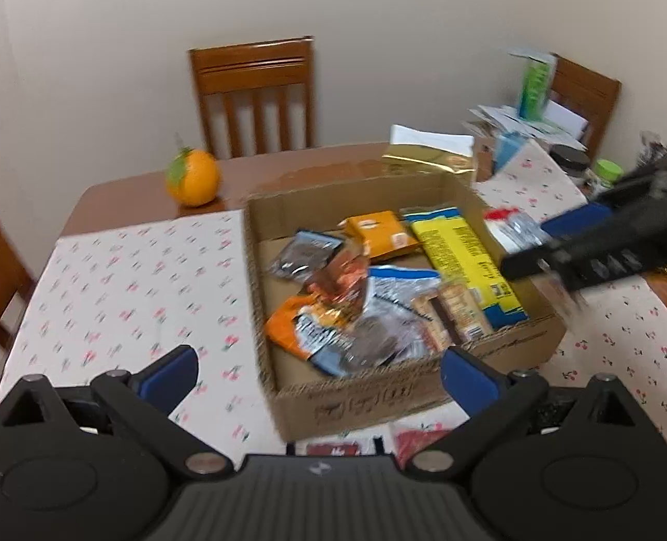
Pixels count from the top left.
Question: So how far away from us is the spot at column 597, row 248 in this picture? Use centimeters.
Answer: 13.4 cm.

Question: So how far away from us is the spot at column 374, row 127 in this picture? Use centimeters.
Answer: 133.5 cm.

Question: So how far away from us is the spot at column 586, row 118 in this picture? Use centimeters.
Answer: 114.0 cm.

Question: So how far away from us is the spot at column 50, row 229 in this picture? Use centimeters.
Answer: 124.5 cm.

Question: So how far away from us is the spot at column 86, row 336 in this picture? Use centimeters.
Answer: 33.8 cm.

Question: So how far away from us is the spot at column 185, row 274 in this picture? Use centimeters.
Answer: 41.2 cm.

